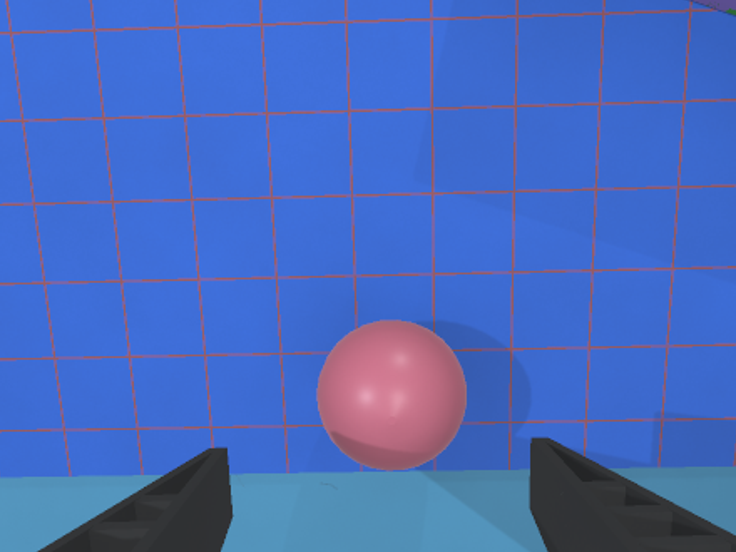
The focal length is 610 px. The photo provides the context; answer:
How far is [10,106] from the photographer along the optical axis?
0.189m

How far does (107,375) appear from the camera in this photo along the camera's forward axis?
19.8 cm

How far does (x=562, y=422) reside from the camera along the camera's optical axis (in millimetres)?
195

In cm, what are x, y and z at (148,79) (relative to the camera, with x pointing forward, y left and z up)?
(18.7, 6.5, 5.8)

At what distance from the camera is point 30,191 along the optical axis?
0.630ft

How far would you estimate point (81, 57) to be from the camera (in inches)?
7.35

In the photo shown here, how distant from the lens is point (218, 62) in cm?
18.5

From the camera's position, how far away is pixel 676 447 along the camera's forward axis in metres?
0.194

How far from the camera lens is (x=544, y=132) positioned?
18.4cm

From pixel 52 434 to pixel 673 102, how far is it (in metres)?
0.221

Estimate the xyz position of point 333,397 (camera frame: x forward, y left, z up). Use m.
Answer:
(0.159, 0.009, -0.032)

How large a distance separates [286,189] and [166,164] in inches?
1.46

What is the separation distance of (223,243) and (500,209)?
86mm
